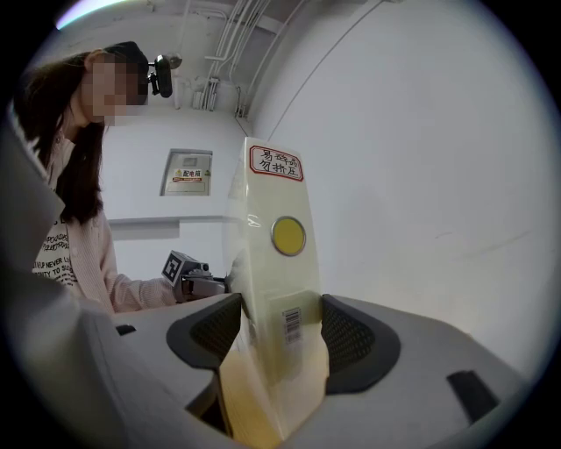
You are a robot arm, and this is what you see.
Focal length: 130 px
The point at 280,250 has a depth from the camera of 9 centimeters.
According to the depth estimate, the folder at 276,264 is 8 centimeters from the camera.
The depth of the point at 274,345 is 7 centimeters.
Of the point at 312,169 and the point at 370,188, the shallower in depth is the point at 370,188.
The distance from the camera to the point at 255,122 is 142 centimeters.
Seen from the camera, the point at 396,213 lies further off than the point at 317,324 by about 27 centimeters.
